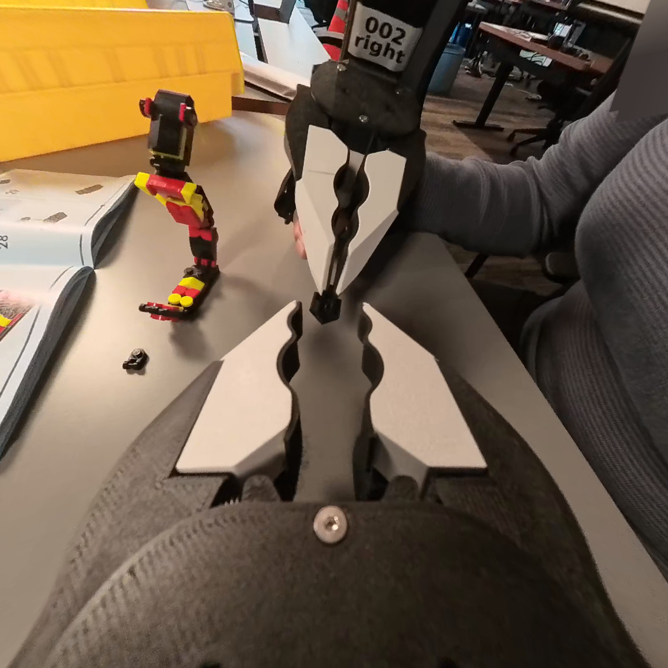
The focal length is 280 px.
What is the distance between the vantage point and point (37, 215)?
0.208m

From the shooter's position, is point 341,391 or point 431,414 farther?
point 341,391

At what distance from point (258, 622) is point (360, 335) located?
106mm

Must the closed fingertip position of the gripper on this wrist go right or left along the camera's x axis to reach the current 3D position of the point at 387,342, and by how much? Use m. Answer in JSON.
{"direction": "right", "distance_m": 0.019}

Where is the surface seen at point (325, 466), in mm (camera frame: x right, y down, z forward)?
(-5, 73, 153)

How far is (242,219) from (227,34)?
237 mm

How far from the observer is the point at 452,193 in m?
0.285

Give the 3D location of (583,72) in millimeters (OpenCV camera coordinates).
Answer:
(1559, -1638, 1753)

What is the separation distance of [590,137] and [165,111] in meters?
0.345

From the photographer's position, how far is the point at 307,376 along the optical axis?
18.4 centimetres

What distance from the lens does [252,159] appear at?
346 mm

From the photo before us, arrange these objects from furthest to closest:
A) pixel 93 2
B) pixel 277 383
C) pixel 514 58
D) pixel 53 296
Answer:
1. pixel 514 58
2. pixel 93 2
3. pixel 53 296
4. pixel 277 383

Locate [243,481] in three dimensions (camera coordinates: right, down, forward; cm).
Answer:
(-2.0, 3.3, 6.3)

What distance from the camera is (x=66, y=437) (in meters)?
0.142

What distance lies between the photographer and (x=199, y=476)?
0.062 meters

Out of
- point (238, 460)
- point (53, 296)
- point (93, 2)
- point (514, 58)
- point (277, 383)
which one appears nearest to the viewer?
point (238, 460)

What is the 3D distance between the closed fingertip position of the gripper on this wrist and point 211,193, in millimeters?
227

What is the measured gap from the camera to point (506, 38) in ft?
6.653

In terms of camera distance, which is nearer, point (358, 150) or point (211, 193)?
point (358, 150)

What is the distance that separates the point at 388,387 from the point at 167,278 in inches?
7.94

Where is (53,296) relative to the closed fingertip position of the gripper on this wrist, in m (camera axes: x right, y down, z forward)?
(-0.172, -0.008, 0.020)

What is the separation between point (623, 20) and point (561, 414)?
661 millimetres

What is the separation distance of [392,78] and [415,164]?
0.221 feet

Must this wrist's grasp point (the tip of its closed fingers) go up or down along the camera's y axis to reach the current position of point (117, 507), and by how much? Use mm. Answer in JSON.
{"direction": "down", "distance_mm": 50}

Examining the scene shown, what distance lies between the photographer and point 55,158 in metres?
0.282

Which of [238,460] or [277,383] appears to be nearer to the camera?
[238,460]

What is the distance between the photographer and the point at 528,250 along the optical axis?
0.334 metres
